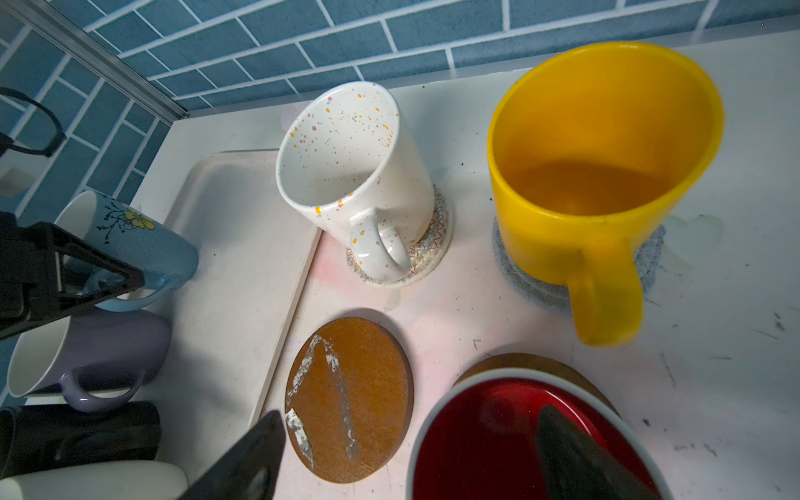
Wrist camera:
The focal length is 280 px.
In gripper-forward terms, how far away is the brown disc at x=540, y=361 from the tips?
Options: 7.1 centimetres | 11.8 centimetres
7.1 centimetres
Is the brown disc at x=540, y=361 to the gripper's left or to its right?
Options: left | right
right
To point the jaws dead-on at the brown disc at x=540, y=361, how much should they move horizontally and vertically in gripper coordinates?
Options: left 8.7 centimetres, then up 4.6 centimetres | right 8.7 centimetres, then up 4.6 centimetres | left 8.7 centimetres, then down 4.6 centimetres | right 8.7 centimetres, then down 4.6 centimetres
right 8.7 centimetres, then down 4.6 centimetres
